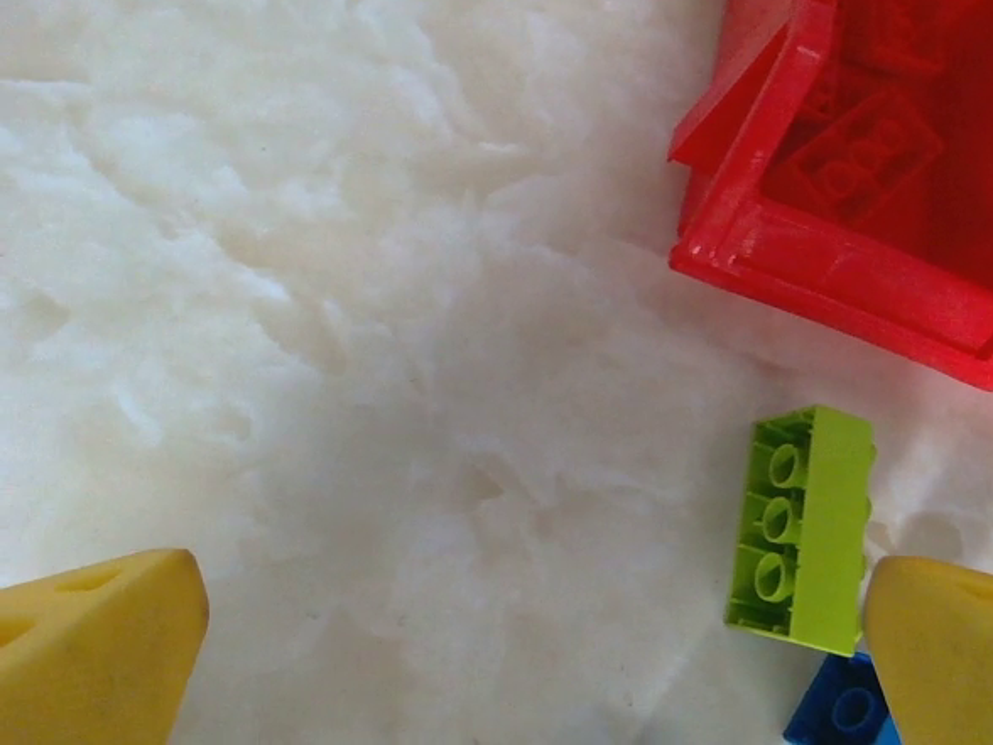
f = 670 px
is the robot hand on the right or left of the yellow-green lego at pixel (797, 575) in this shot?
Left.
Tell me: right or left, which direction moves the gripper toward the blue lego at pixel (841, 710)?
Right.
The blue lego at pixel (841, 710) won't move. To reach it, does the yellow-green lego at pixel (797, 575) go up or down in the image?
Down.
